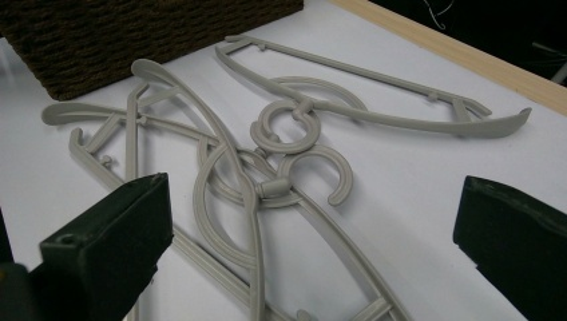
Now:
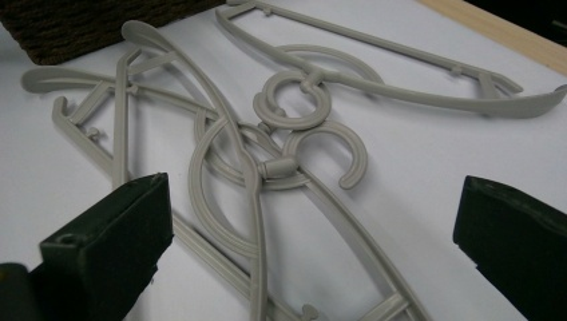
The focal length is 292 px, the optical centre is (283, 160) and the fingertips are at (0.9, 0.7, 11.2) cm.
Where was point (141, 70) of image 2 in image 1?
[149, 102]
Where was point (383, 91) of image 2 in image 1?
[366, 117]
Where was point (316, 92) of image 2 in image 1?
[306, 119]
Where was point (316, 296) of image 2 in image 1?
[309, 302]
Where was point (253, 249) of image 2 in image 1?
[252, 261]
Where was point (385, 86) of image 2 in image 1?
[369, 112]
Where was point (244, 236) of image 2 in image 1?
[243, 249]
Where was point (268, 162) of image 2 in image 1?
[264, 183]
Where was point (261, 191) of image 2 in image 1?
[258, 209]
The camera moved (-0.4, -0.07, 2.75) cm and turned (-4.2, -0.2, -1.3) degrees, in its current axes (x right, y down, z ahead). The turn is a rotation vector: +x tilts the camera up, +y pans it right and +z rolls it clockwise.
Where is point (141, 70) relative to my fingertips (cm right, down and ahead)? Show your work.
Match in image 1: (149, 102)
Lens distortion: small
Corrected for the turn = (149, 102) rotated by (4.2, 0.2, 1.3) degrees = (149, 76)
Parallax in x = 149 − 141 = 8 px, too small to triangulate
Depth by eye ≈ 29.7 cm
Right of the camera ≈ -14.6 cm
Down from the camera ≈ -9.3 cm
Offset = (right, down, depth) − fingertips = (-14.6, -9.3, 29.7) − (0.9, 0.7, 11.2) = (-15.5, -10.0, 18.5) cm
Is that point where the fingertips would close? no
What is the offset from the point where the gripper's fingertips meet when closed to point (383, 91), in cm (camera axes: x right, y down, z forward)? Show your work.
Match in image 1: (366, 117)
Lens distortion: small, but the point shifts too little to triangulate reliably
Depth by eye ≈ 27.6 cm
Right of the camera = (x − centre x) × depth ÷ focal length = (383 − 283) × 27.6 ÷ 292 = 9.5 cm
Down from the camera = (y − centre y) × depth ÷ focal length = (91 − 160) × 27.6 ÷ 292 = -6.5 cm
Offset = (right, down, depth) − fingertips = (9.5, -6.5, 27.6) − (0.9, 0.7, 11.2) = (8.6, -7.2, 16.4) cm
Is that point where the fingertips would close? no
